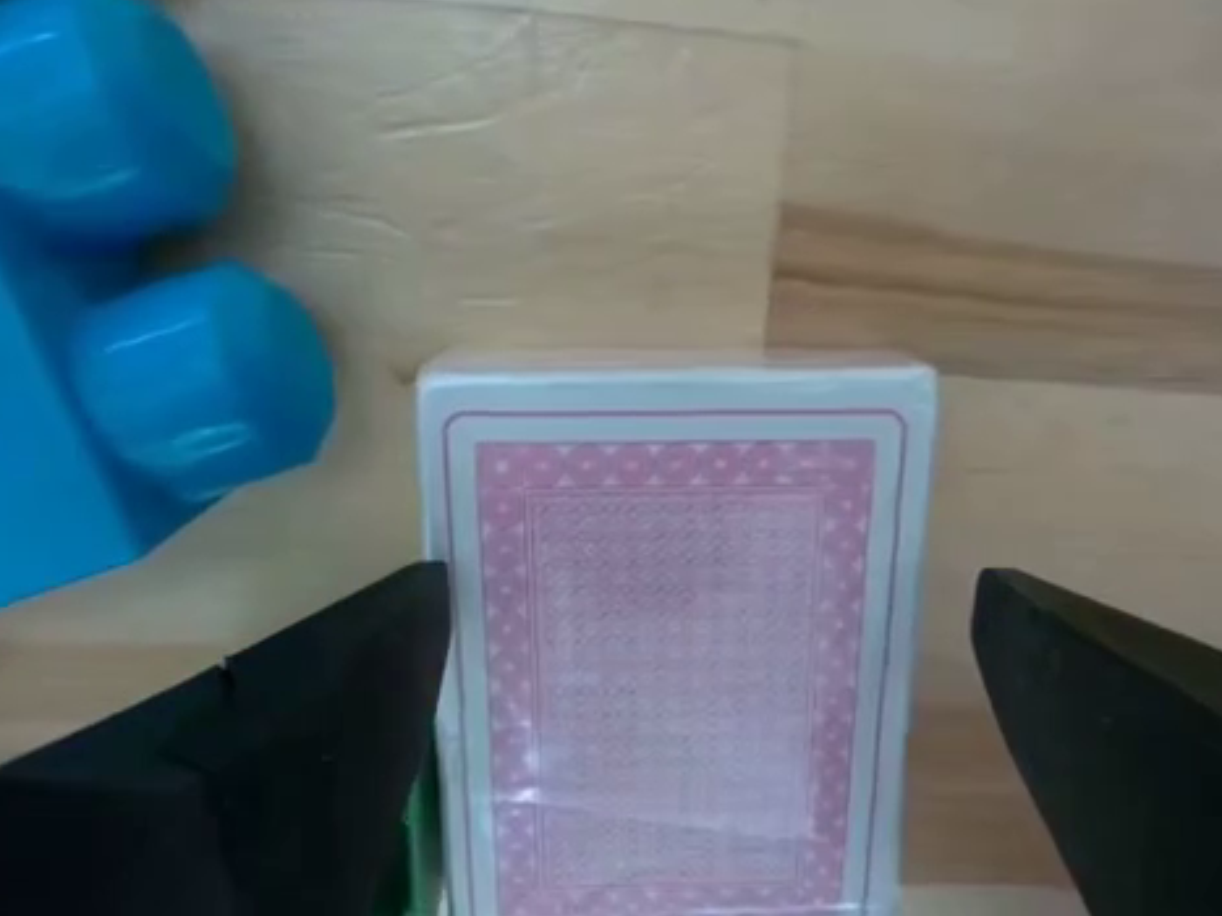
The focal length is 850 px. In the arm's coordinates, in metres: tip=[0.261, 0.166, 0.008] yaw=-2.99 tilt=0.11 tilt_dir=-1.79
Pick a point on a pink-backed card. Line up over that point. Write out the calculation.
Pink-backed card: at (679, 503)
Spot straight below the gripper: (712, 584)
Error right in the picture ≈ -0.004 m
Error up in the picture ≈ 0.012 m
Picture right, in the arm's axes = (cos(yaw), sin(yaw)) = (cos(-2.99), sin(-2.99)) = (-0.989, -0.151)
Picture up, in the arm's axes = (-sin(yaw), cos(yaw)) = (0.151, -0.989)
Move = error right × picture right + error up × picture up = -0.004 × (-0.989, -0.151) + 0.012 × (0.151, -0.989) = (0.006, -0.011) m
Goal = tip + move = (0.261, 0.166) + (0.006, -0.011) = (0.267, 0.155) m
Distance to move = √(0.006² + (-0.011)²) = 0.013 m
Already lined up (within 0.02 m)? 0.013 < 0.02, so yes
